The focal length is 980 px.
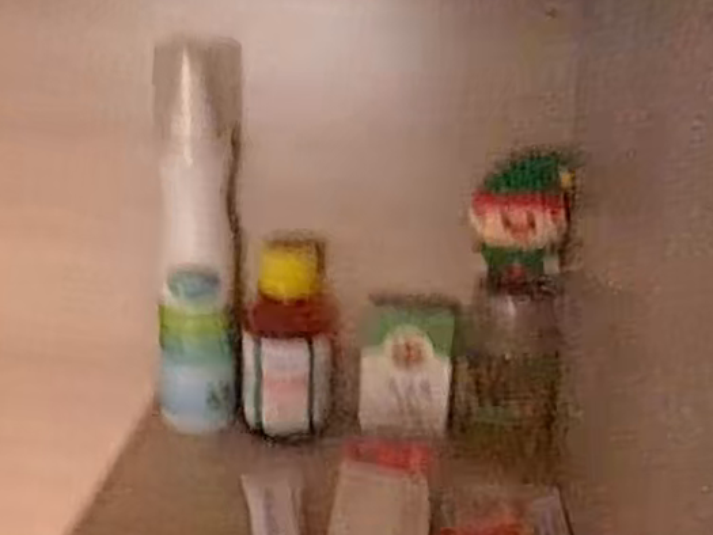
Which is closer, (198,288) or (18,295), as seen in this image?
(198,288)

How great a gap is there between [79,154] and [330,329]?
1.097 feet

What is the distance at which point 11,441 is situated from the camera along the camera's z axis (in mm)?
800

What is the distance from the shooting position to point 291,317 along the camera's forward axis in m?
0.509

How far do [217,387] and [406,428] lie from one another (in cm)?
10.3

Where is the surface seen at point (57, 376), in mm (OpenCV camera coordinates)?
(-248, 91, 804)

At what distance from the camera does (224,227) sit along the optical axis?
50.6 centimetres

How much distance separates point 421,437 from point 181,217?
0.171m

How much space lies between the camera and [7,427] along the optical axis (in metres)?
0.795

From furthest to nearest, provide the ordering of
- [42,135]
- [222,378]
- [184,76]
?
[42,135] → [222,378] → [184,76]

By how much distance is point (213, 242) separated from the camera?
503 millimetres

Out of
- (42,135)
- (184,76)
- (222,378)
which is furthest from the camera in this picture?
(42,135)

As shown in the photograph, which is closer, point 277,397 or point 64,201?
point 277,397

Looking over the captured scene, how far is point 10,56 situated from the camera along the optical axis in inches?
27.73

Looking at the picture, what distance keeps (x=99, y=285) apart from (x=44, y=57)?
190 millimetres

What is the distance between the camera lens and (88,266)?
794mm

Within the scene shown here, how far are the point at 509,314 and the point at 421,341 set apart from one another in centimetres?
4.8

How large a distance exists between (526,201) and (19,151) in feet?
1.420

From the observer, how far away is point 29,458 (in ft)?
2.656

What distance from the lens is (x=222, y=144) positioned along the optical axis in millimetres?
499

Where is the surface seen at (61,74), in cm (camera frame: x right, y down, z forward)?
(-22.3, -14.6, 73.2)

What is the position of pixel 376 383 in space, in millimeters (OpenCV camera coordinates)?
(11, 62, 522)

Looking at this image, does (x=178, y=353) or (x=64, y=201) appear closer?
(x=178, y=353)
